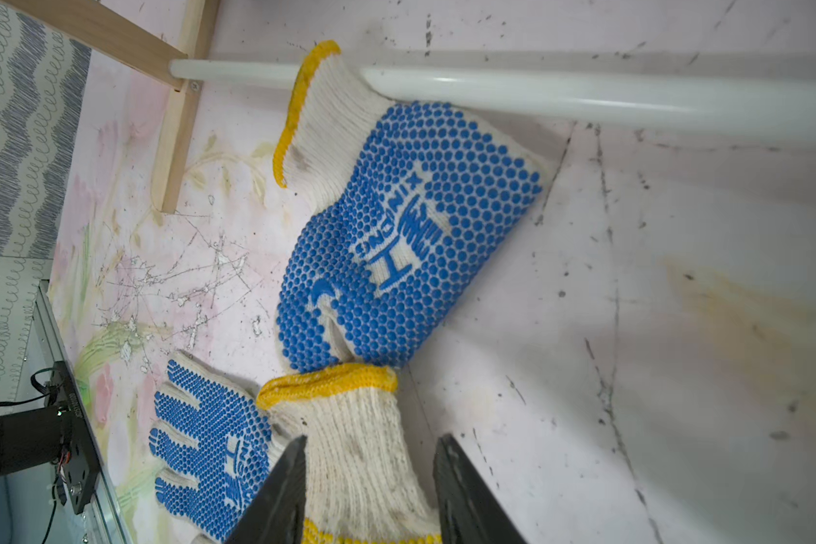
Q: Do we move right or left to line up with the rod near (x=561, y=95)?
1: left 2: right
A: 2: right
Q: Distance, please: fingertips to the gloves near (x=399, y=238).
1: 0.047 m 2: 0.078 m
A: 2: 0.078 m
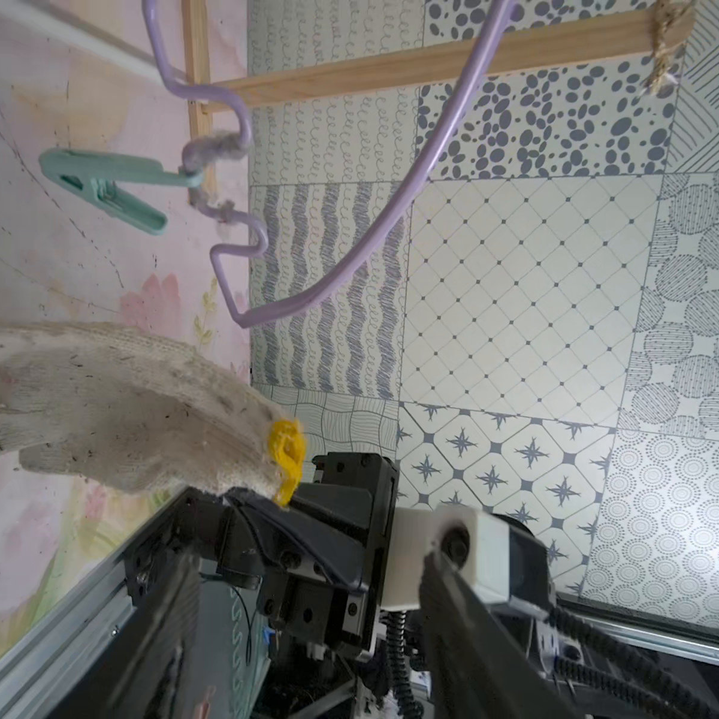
Q: Do we move right or left to line up with the mint-green plastic peg near (x=104, y=187)?
1: right 2: left
A: 2: left
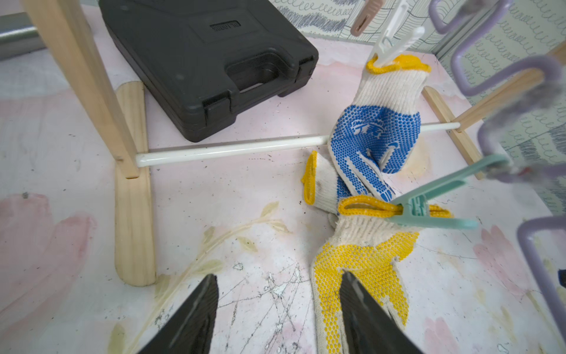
Q: Do we move right or left to line up with the yellow-dotted glove near (x=362, y=263)?
1: left 2: right
A: 2: right
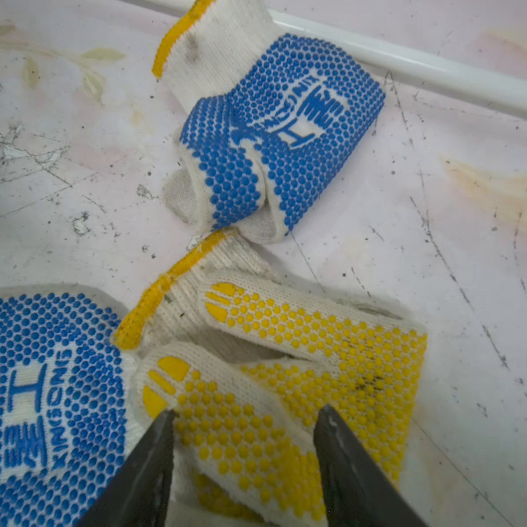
Q: Do we move right or left to line up with the folded blue-dotted glove near (x=277, y=136)?
1: left 2: right
A: 2: right
